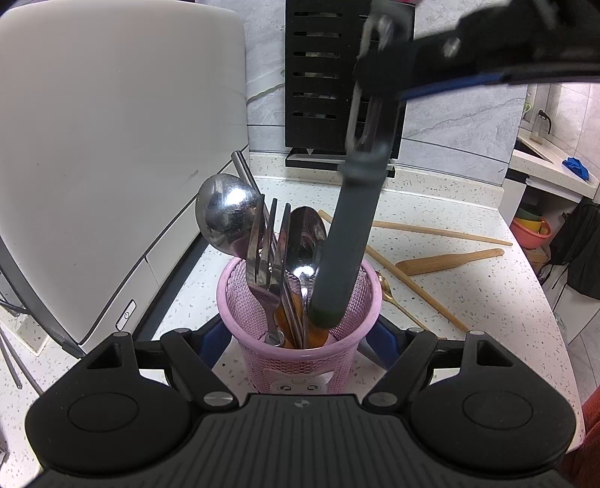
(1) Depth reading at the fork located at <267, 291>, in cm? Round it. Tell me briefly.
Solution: The fork located at <267, 291> sits 13 cm from the camera.
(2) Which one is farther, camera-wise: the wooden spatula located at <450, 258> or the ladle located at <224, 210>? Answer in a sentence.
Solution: In terms of distance to the camera, between the wooden spatula located at <450, 258> and the ladle located at <224, 210> the larger belongs to the wooden spatula.
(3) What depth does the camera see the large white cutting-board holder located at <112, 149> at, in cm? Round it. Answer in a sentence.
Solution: In camera coordinates, the large white cutting-board holder located at <112, 149> has a depth of 15 cm.
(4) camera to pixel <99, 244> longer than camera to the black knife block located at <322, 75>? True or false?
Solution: False
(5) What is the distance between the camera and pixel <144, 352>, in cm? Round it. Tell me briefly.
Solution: Along the camera's viewing axis, pixel <144, 352> is 8 cm out.
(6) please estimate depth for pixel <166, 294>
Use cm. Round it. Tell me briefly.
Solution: The range from the camera to pixel <166, 294> is 25 cm.
